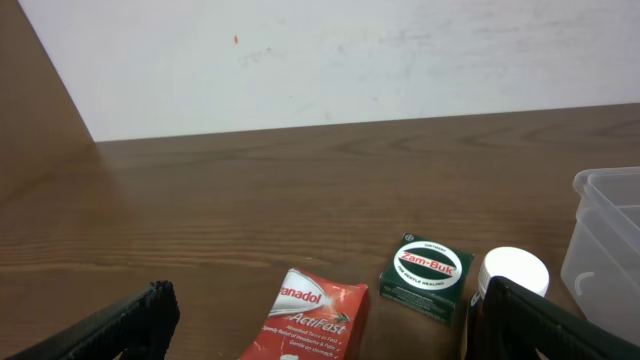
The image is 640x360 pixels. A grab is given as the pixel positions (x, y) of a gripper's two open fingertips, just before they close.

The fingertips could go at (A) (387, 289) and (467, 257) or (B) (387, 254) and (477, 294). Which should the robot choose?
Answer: B

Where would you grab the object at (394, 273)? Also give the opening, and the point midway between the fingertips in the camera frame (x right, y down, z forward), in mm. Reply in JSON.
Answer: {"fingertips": [[383, 262], [478, 297]], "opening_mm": 84, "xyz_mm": [94, 86, 287]}

